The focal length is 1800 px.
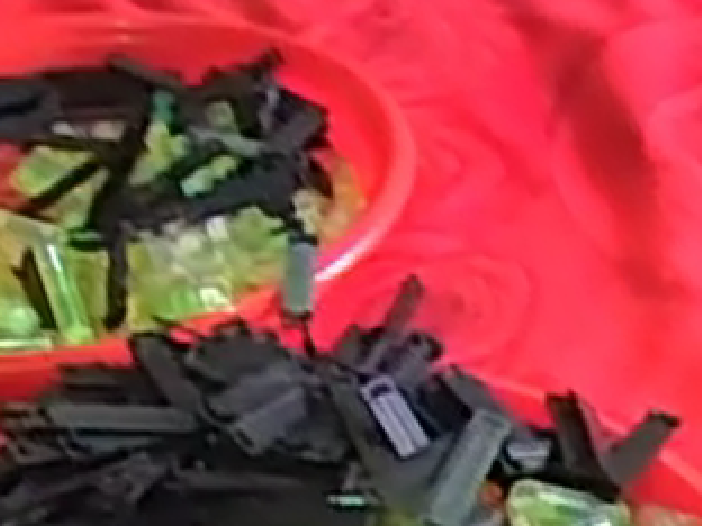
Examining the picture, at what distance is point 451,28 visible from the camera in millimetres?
787

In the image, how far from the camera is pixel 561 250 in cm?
63.6

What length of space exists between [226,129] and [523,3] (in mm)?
203

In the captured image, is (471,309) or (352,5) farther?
(352,5)

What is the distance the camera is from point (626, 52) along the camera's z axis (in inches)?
29.23

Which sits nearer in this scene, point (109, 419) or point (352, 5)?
point (109, 419)

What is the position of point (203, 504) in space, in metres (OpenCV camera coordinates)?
(-0.036, 0.060, 0.444)

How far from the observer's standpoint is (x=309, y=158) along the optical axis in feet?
2.171

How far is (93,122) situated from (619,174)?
201 millimetres

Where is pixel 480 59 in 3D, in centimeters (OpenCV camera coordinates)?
(5.4, -8.5, 75.4)

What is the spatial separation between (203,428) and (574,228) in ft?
0.760

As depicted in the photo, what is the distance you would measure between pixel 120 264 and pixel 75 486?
0.511ft

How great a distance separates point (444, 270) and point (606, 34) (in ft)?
0.595

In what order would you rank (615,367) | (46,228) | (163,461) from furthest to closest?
(46,228)
(615,367)
(163,461)

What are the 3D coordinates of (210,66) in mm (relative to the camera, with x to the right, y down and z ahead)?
(-56, -78, 719)

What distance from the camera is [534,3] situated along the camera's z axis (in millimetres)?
806

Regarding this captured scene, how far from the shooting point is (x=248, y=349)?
50.0 centimetres

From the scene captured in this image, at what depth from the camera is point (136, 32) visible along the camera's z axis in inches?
28.81

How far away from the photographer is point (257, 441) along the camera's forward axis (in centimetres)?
45.7

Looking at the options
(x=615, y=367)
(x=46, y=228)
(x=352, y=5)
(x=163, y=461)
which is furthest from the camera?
(x=352, y=5)

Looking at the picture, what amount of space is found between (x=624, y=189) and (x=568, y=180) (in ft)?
0.082

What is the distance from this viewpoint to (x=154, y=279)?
1.887 ft

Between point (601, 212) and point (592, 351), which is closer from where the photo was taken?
point (592, 351)
